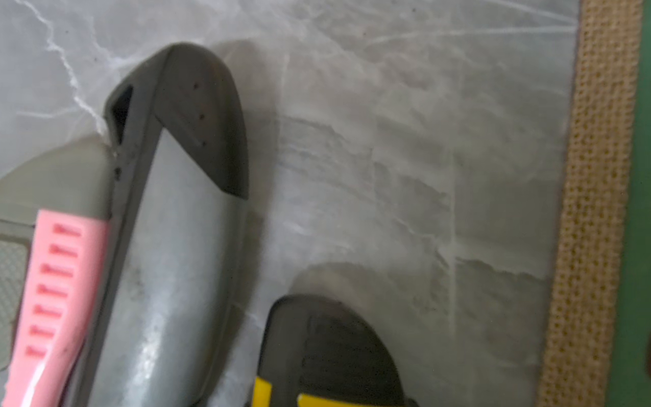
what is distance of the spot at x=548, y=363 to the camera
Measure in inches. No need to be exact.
4 inches.

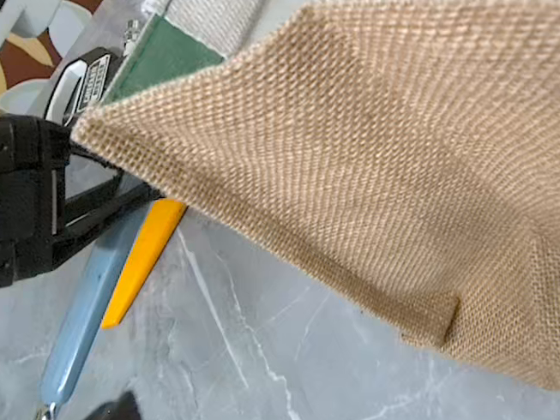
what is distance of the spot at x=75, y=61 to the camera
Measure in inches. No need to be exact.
28 inches.

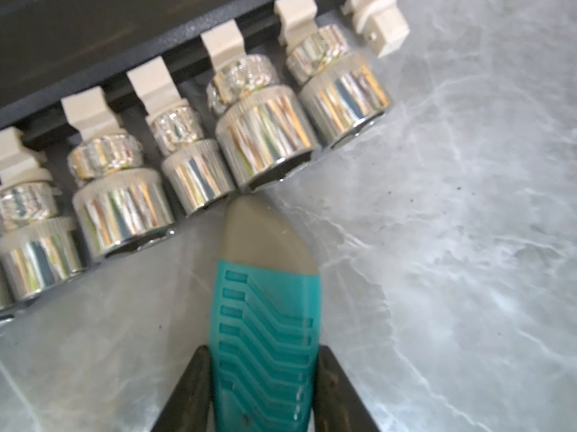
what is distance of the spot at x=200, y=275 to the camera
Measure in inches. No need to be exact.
4 inches.

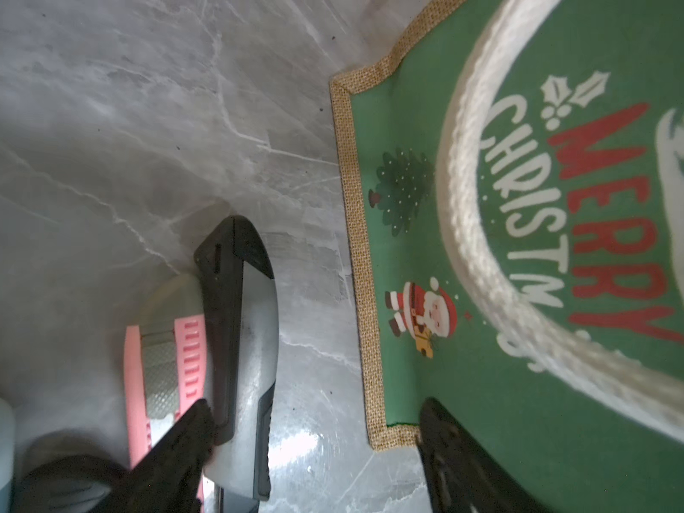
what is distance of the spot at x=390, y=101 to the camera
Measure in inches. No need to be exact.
8 inches.

